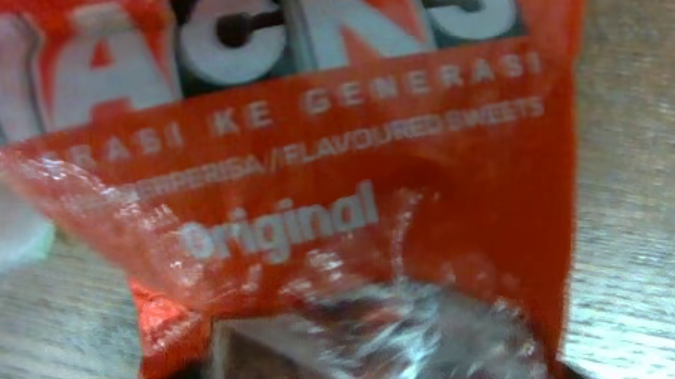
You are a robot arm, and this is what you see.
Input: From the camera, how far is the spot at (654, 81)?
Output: ~90 mm
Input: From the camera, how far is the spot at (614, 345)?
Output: ~104 mm
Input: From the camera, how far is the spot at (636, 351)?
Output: ~103 mm
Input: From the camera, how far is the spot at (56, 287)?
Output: ~138 mm
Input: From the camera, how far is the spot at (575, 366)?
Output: ~107 mm
